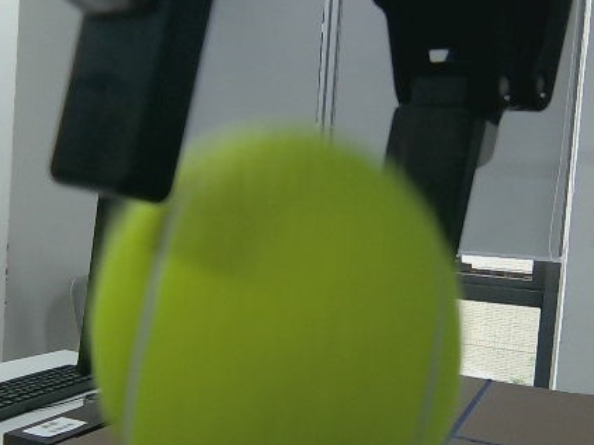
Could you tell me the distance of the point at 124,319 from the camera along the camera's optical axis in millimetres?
125

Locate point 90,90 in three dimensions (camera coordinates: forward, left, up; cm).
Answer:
(9.8, 3.0, 1.9)

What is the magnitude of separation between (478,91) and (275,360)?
0.272ft

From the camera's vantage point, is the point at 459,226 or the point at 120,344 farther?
the point at 459,226

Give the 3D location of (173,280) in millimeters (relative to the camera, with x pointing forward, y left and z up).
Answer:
(122, 23, -11)

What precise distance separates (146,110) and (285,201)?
33 mm

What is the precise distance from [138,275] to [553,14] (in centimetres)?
11.5

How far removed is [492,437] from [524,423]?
101mm

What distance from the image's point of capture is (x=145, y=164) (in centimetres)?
9.9

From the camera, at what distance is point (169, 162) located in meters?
0.102

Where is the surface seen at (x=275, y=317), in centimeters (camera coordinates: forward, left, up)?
(12.3, 0.4, -1.8)

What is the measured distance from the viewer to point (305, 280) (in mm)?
124

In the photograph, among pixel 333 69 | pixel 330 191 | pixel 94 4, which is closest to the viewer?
pixel 94 4

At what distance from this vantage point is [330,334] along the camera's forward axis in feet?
0.410

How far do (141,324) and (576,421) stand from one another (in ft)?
3.411

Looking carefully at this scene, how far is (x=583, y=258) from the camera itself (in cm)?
225.4

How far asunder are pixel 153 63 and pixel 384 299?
63 mm

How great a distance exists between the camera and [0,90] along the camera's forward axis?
7.296ft

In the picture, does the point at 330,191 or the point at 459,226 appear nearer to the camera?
the point at 330,191

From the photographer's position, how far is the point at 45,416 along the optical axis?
118.0cm

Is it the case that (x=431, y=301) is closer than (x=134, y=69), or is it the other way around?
(x=134, y=69)

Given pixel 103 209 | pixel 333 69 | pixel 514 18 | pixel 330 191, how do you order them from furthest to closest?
pixel 333 69
pixel 103 209
pixel 514 18
pixel 330 191

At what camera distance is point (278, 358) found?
0.123m
